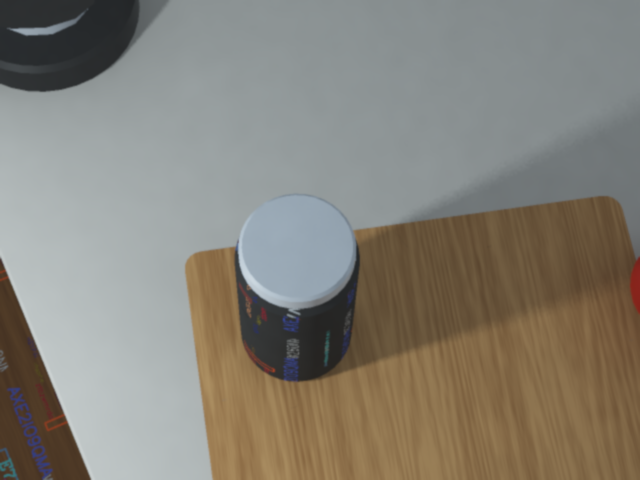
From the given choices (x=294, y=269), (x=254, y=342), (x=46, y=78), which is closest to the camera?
(x=294, y=269)

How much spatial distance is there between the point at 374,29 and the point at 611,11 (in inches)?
7.20

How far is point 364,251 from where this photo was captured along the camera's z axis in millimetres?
1021

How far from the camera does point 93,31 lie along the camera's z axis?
1.048 m

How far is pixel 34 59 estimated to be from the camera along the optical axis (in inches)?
40.88

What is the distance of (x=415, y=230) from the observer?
102.8 cm

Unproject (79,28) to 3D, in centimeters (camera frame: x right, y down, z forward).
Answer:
(-17.5, -15.4, 104.9)

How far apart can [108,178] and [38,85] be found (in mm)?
88

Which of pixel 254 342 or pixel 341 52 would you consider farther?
pixel 341 52

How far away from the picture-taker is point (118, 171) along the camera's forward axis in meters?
1.043

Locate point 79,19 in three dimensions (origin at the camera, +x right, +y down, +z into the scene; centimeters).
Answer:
(-17.6, -16.1, 105.2)

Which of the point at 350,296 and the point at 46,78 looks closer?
the point at 350,296

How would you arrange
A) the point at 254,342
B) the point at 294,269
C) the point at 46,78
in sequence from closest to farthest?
1. the point at 294,269
2. the point at 254,342
3. the point at 46,78

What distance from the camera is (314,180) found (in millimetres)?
1043

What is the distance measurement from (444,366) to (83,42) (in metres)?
0.349

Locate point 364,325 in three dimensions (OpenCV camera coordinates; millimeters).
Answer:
(31, 59, 999)

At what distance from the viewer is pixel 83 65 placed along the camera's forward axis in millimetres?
1046

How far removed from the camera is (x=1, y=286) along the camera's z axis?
66.44 inches

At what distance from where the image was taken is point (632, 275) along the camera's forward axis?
0.981 meters

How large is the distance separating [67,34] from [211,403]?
0.956ft

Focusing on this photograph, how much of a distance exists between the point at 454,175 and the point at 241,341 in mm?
199

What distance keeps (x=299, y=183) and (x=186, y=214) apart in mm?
85
